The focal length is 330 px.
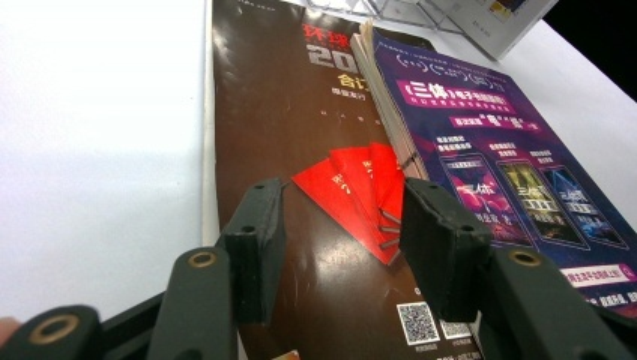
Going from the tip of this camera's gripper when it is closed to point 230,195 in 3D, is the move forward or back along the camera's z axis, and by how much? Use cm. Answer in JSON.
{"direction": "forward", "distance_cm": 2.8}

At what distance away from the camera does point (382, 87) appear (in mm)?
222

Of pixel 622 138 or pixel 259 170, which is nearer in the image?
pixel 259 170

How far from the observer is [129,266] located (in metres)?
0.119

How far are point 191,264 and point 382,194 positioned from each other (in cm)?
12.7

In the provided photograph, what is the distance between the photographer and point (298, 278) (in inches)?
5.24

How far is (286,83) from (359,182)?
0.080 meters

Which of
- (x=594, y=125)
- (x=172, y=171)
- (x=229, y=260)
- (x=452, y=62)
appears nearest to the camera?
(x=229, y=260)

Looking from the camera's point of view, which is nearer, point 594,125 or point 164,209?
point 164,209

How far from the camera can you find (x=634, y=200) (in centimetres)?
28.0

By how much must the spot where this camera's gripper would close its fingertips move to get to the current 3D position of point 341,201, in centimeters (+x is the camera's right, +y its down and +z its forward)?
(0.2, 0.3, 5.0)

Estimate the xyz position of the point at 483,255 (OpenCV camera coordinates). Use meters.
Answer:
(0.036, 0.017, 0.072)

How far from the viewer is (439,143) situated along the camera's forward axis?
20.7 cm

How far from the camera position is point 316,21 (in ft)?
0.870

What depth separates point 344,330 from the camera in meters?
0.127

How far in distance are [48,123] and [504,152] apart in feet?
0.866

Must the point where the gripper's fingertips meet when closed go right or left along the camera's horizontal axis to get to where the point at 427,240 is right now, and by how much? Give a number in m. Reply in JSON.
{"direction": "right", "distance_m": 0.019}

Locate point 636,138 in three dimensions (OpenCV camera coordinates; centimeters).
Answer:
(36.6, -4.8, 37.4)

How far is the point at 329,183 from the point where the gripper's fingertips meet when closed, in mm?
55

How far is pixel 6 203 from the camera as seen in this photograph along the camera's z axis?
0.116 metres

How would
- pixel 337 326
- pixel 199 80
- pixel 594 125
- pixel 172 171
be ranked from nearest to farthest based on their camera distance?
1. pixel 337 326
2. pixel 172 171
3. pixel 199 80
4. pixel 594 125

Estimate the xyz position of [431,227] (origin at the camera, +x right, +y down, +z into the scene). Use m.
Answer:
(0.028, 0.012, 0.081)

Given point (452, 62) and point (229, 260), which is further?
point (452, 62)

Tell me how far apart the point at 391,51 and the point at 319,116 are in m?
0.102

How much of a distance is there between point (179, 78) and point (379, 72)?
0.131m

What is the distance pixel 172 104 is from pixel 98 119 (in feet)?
0.113

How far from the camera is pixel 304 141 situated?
0.179m
